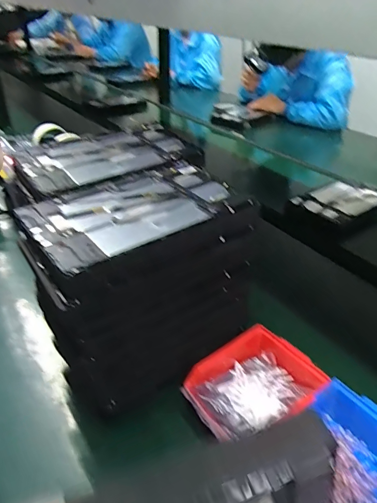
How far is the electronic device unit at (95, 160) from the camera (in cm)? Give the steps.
Edge pixels: (16, 176), (200, 149)
Actual span ≈ 28.3 cm
Span in pixels = √((200 - 16)² + (176 - 149)²) = 186 px
Focal length ≈ 400 px
Distance = focal length · actual span / span in pixels = 400 · 28.3 / 186 = 60.9 cm
